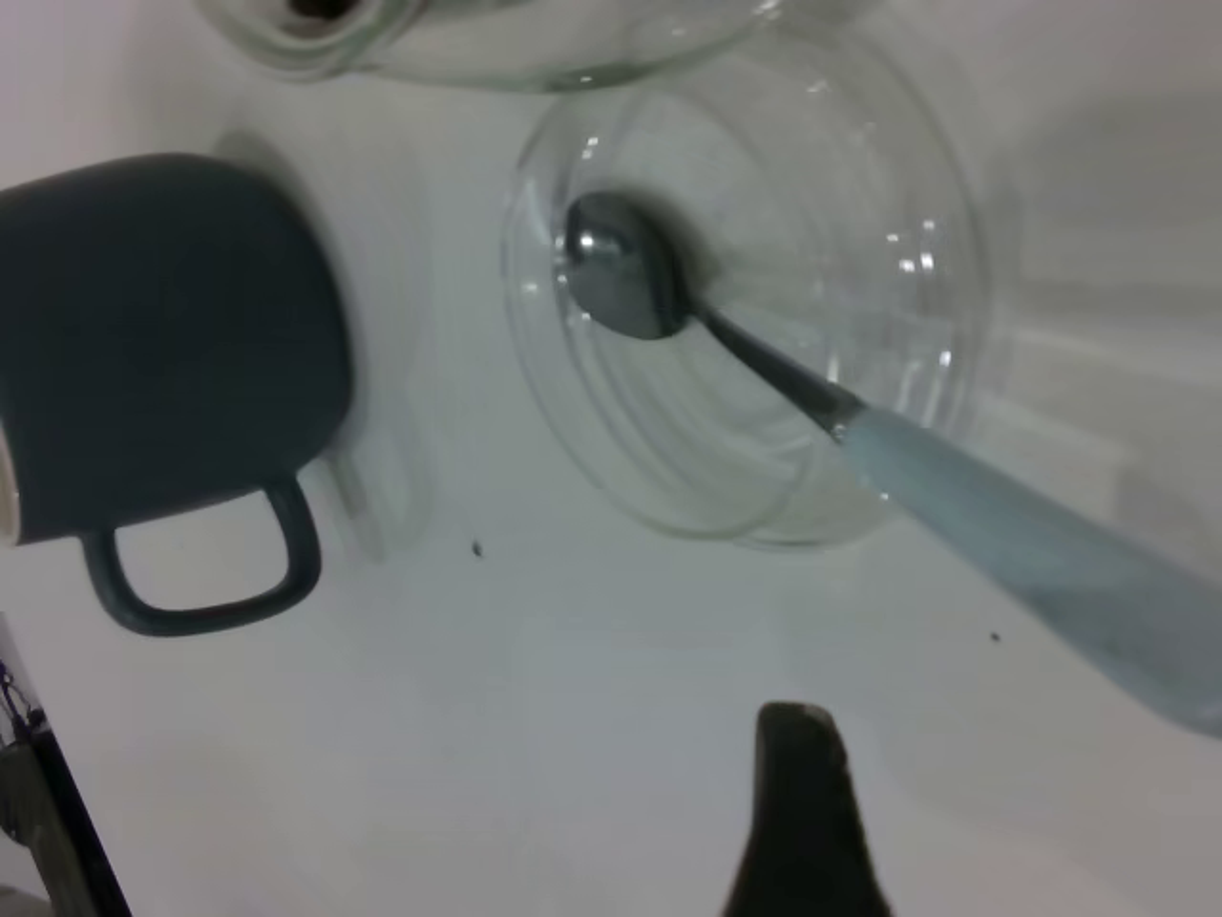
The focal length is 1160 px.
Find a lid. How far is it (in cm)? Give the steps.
Pixel: (799, 167)
Opposite edges: (666, 79), (843, 537)
Span in the image = √((843 − 666)² + (537 − 79)²) = 491 px
True span ≈ 8.3 cm
Distance from the camera = focal length × true span ÷ span in the image = 1160 × 8.3 ÷ 491 = 19.6 cm
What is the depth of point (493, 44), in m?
0.23
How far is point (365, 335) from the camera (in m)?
0.30
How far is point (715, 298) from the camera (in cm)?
20.3
